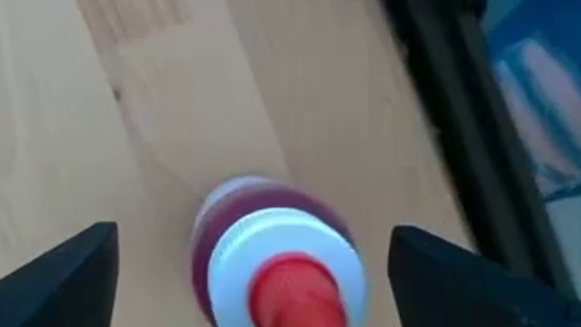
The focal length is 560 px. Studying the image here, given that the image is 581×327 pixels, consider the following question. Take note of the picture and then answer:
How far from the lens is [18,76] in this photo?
17.8 centimetres

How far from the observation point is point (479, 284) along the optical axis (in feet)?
0.275

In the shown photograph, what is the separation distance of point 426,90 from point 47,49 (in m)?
0.131

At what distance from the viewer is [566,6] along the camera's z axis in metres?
0.209

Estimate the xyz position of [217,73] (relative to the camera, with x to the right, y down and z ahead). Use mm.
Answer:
(-25, -31, 189)

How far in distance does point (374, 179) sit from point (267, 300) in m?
0.117

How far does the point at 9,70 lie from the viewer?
0.177 m

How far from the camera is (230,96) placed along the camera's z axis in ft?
0.625

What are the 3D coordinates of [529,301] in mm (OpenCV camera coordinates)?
(31, 18, 79)

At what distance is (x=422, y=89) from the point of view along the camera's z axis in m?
0.203

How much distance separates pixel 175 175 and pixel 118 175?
1.9cm

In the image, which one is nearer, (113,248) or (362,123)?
(113,248)

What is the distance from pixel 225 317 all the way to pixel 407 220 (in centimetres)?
11.7

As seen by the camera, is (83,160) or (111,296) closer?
(111,296)

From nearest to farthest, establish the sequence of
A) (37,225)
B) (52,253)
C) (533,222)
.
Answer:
(52,253) → (37,225) → (533,222)

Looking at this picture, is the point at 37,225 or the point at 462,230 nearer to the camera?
the point at 37,225

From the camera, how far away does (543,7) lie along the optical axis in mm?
207

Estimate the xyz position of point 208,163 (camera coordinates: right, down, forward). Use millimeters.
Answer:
(-28, 0, 189)

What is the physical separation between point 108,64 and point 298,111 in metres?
0.067

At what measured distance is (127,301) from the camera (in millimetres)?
186

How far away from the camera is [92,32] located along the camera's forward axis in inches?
7.15

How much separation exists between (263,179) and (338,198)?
26mm

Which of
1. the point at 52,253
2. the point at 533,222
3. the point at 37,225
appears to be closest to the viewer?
the point at 52,253
